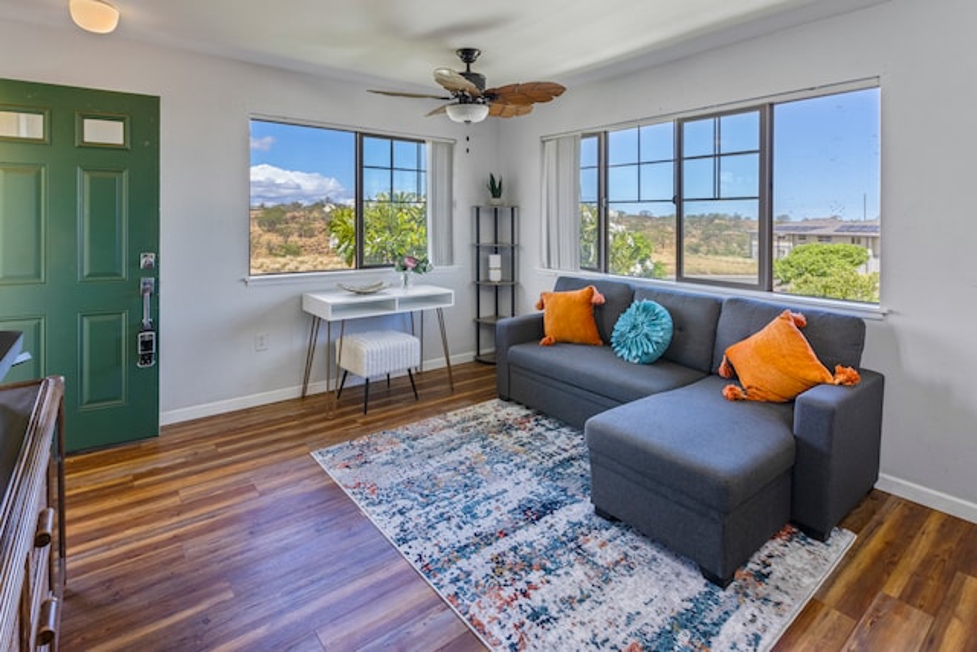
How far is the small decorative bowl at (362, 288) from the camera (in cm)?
427.3
